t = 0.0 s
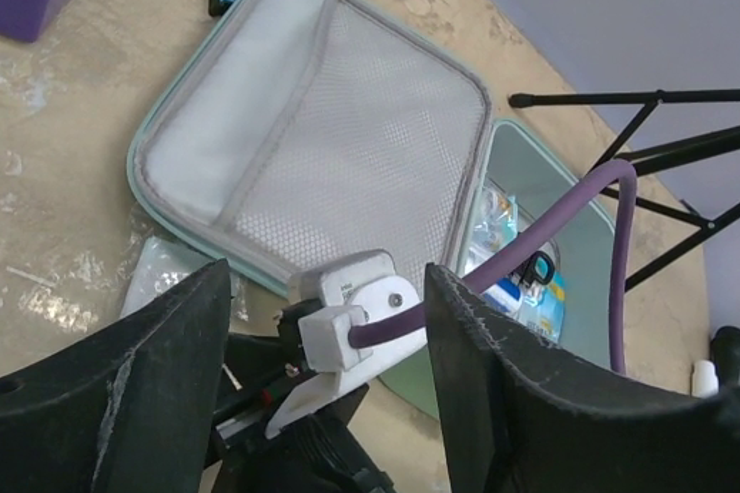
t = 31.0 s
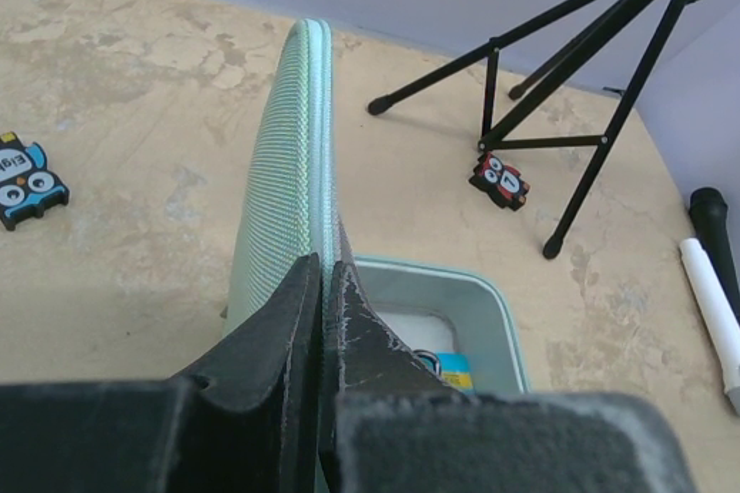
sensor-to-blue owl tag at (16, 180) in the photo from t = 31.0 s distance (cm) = 41.1
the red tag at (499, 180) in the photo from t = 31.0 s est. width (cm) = 7.1
